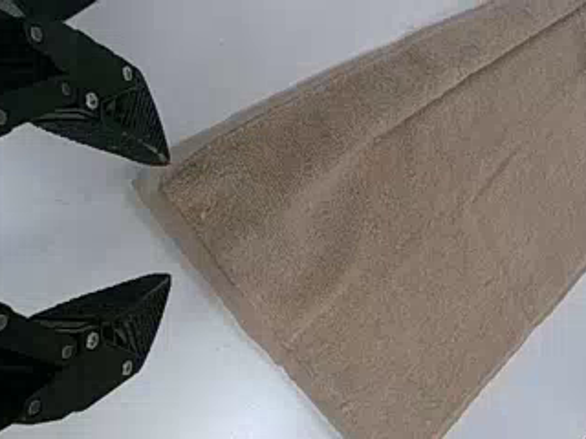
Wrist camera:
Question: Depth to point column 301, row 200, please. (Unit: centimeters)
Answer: 27.2 centimetres.

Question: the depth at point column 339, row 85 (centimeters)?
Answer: 28.0 centimetres.

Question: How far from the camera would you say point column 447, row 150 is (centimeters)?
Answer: 31.3 centimetres.

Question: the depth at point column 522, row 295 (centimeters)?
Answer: 36.5 centimetres.

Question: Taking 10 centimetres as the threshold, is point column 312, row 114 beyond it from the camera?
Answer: Yes.

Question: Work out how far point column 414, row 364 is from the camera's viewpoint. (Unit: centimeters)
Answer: 32.9 centimetres.

